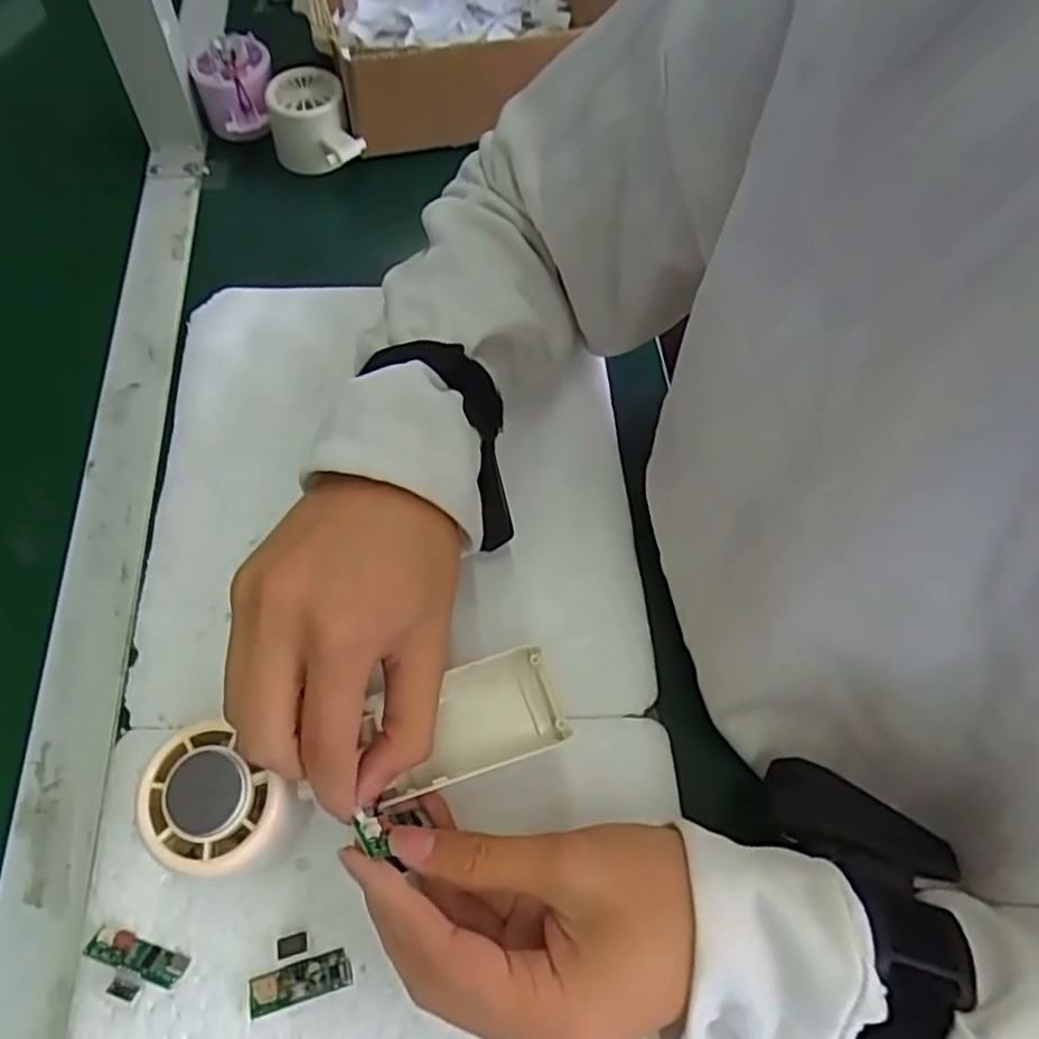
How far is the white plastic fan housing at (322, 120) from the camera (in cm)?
51.0
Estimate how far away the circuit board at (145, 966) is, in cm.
28.2
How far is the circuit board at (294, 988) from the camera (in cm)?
28.0
